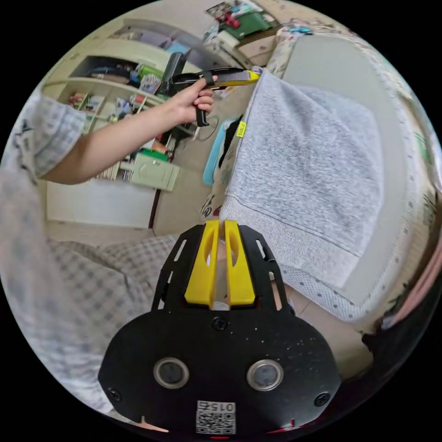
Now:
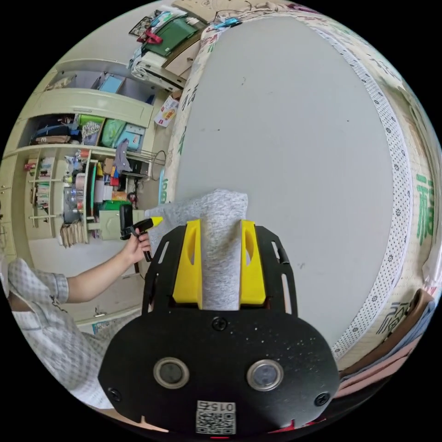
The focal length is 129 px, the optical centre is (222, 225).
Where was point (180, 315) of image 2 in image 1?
on the gripper
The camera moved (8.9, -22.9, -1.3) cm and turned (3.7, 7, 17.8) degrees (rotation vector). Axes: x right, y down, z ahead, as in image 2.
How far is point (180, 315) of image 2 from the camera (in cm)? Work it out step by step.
Same point in image 1: it moves with the camera, so can't triangulate
Depth ≈ 4.7 cm
